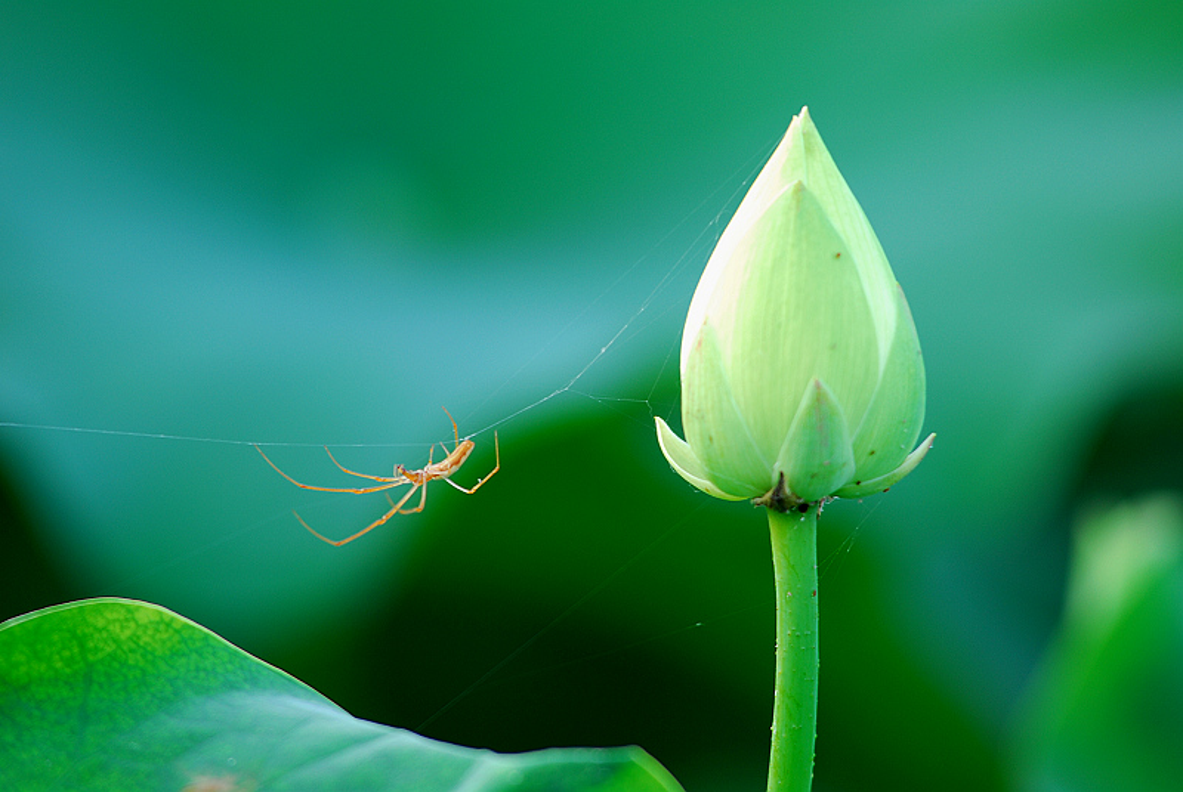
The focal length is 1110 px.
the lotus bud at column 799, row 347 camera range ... 213 millimetres
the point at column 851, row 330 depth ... 214 millimetres
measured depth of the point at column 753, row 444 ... 218 millimetres
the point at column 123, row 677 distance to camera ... 202 millimetres
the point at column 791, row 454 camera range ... 216 millimetres
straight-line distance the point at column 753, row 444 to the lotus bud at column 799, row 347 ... 21 millimetres
